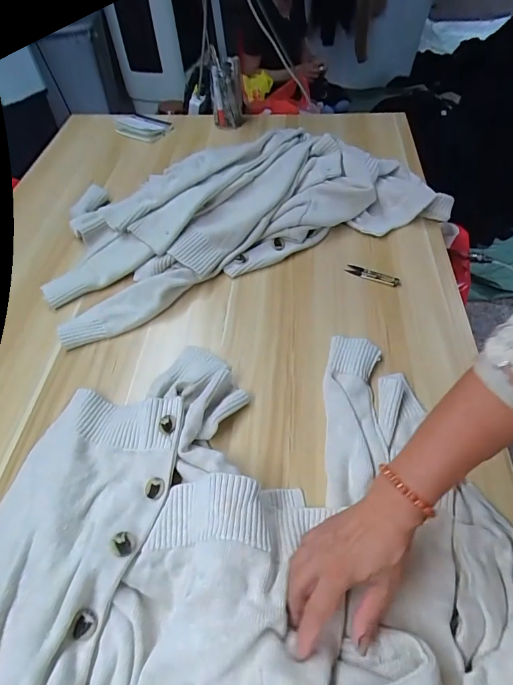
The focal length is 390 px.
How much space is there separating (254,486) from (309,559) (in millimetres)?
104

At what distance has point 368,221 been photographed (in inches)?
31.84

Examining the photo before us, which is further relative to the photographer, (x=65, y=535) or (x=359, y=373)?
(x=359, y=373)

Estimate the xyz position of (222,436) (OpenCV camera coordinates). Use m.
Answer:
(-0.048, 0.134, 0.559)

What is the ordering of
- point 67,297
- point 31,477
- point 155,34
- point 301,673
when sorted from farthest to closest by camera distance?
1. point 155,34
2. point 67,297
3. point 31,477
4. point 301,673

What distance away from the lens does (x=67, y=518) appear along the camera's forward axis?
46.3cm

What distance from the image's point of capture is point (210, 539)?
0.417 m

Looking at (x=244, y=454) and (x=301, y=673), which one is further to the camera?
(x=244, y=454)

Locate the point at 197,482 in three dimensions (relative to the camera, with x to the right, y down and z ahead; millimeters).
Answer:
(-73, 173, 483)

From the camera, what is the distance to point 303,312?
0.751 m

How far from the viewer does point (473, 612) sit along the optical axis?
38.8cm

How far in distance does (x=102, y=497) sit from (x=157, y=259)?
421mm

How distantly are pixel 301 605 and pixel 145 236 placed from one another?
25.02 inches

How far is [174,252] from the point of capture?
719 mm

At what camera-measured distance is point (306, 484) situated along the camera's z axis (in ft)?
1.765

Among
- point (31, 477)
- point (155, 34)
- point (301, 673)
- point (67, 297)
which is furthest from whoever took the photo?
point (155, 34)

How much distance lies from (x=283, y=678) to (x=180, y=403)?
314 millimetres

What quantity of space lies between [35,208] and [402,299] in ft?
3.695

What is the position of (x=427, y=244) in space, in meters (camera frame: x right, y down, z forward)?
(0.350, -0.201, 0.800)

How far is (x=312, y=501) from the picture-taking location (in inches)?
20.83

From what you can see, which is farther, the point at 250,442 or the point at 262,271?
the point at 262,271

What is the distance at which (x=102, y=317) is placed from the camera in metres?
0.669

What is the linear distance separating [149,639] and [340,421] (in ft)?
1.111
